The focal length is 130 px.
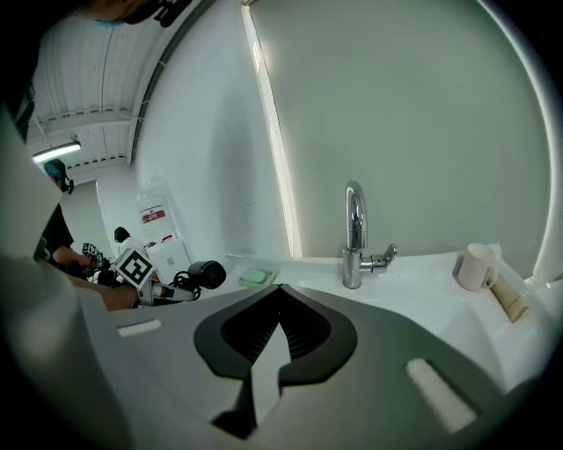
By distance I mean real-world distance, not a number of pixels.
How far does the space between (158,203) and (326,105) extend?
4.252 feet

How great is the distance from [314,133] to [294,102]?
159mm

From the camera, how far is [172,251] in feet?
2.955

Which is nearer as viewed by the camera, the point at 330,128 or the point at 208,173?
the point at 330,128

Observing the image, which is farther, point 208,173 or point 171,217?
point 171,217

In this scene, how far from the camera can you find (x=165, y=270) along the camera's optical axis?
833 millimetres

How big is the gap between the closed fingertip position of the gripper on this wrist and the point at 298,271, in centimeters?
32.5

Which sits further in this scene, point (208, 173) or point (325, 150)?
point (208, 173)

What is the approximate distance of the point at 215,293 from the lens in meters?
0.376

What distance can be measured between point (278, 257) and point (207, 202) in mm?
454

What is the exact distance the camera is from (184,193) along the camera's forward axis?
73.4cm

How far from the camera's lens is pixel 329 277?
0.351m

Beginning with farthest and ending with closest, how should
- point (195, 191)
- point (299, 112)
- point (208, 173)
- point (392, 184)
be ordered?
point (195, 191) → point (208, 173) → point (299, 112) → point (392, 184)

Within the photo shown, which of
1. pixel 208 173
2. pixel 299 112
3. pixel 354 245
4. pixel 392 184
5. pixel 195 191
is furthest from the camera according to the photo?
pixel 195 191

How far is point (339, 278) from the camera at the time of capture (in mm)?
336

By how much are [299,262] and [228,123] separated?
22.30 inches

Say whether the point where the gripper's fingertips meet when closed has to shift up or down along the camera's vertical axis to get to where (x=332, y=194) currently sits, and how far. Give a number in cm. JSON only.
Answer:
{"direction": "up", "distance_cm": 15.0}

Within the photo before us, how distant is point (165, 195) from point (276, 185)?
1057 millimetres

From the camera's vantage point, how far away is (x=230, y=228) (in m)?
0.570

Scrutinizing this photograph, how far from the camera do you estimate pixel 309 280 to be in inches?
14.34

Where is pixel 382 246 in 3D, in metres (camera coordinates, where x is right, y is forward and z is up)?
(0.366, 0.413, -0.091)

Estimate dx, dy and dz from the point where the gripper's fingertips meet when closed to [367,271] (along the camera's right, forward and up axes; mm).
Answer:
(206, 161, -62)

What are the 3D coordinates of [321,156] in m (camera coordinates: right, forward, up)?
(0.142, 0.434, 0.231)

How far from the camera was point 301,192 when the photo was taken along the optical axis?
509mm

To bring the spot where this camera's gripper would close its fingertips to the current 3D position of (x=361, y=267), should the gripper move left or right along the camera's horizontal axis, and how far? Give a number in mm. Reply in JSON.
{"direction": "right", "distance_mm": 193}

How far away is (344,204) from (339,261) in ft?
0.682

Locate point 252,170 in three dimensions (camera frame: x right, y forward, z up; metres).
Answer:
(-0.096, 0.423, 0.170)
